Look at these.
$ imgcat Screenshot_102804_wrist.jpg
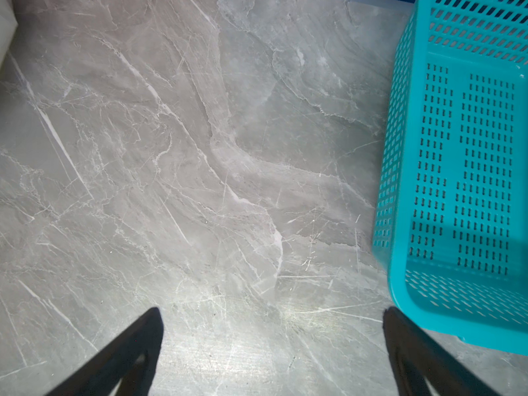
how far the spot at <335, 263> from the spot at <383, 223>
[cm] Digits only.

7.5

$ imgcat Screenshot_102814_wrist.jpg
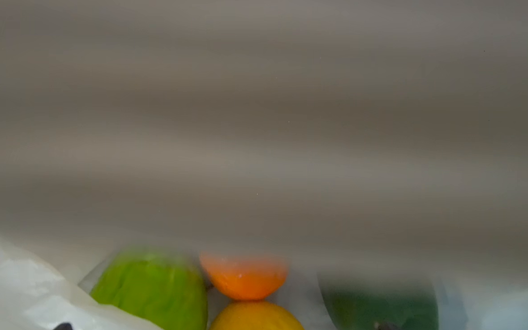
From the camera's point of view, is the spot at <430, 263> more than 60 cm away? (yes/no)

no

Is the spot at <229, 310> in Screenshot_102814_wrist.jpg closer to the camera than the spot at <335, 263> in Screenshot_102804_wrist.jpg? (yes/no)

yes

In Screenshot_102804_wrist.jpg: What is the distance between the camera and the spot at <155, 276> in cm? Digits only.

27.3

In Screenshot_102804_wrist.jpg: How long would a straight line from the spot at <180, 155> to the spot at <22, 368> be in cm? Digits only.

27.9

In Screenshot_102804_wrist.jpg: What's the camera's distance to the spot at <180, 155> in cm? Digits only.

29.0

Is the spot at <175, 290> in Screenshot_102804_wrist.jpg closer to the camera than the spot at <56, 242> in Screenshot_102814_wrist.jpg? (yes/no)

no

